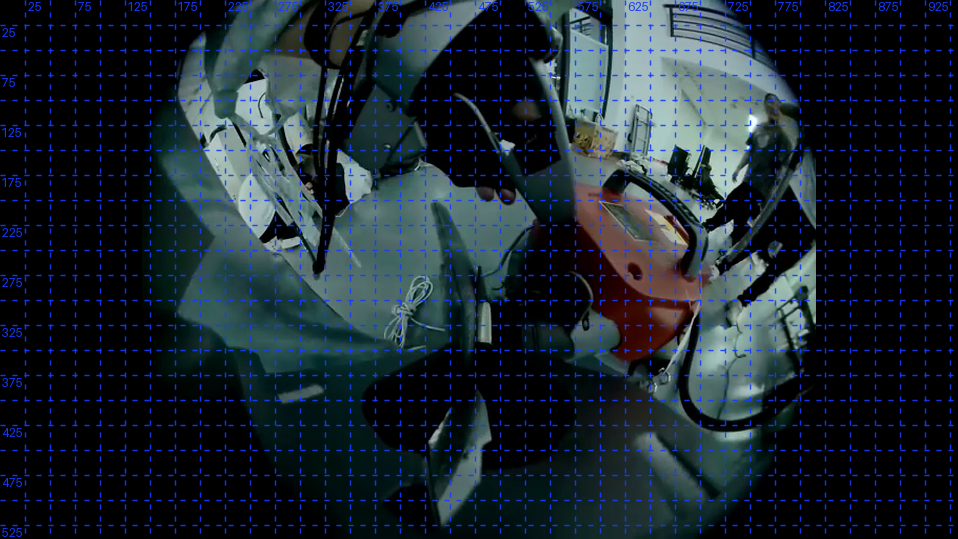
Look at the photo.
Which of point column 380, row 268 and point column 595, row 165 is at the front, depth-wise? point column 380, row 268
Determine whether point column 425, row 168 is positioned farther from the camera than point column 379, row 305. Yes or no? yes
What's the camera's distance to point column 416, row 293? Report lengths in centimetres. 64.0
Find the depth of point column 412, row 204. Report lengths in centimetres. 112.6
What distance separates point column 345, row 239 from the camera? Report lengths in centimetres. 96.1
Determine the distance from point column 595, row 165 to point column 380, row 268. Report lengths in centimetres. 248.9
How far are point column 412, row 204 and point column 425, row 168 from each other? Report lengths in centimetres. 77.6
